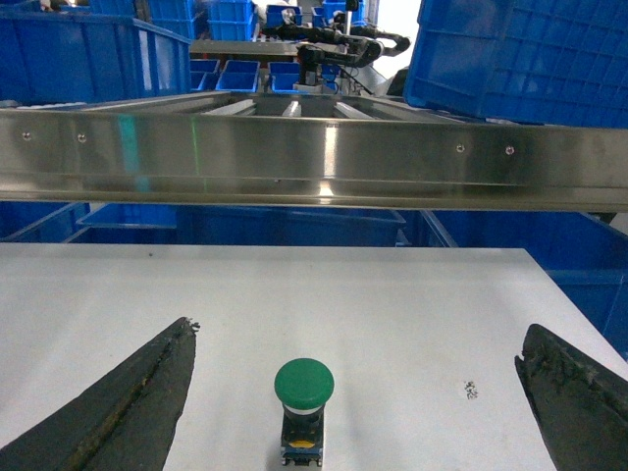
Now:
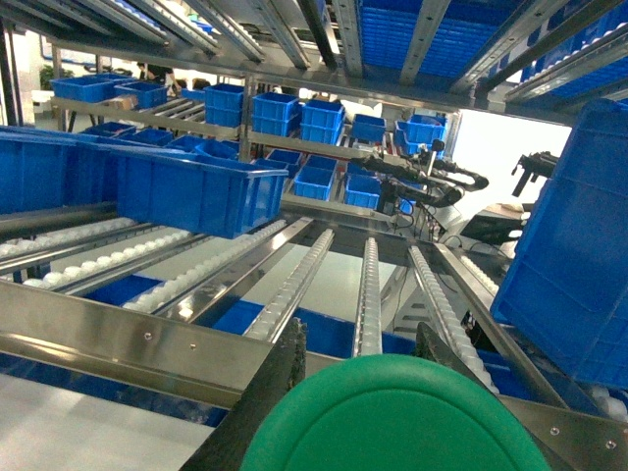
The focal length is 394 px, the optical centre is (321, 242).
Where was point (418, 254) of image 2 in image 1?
[345, 106]
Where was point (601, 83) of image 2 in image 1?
out of view
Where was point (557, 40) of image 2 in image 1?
out of view
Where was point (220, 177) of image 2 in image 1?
[103, 31]
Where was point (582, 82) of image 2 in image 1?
out of view
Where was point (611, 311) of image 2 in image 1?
[504, 29]
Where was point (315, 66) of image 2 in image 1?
out of view
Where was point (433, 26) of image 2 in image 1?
out of view
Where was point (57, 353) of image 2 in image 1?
out of view
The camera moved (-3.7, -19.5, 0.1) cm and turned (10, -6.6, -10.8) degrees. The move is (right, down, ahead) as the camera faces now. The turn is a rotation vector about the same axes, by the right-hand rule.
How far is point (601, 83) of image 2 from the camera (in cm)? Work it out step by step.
In image 1: out of view, so can't triangulate
Estimated depth ≈ 88.2 cm
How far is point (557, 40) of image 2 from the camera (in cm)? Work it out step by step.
In image 1: out of view, so can't triangulate
Estimated depth ≈ 70.4 cm
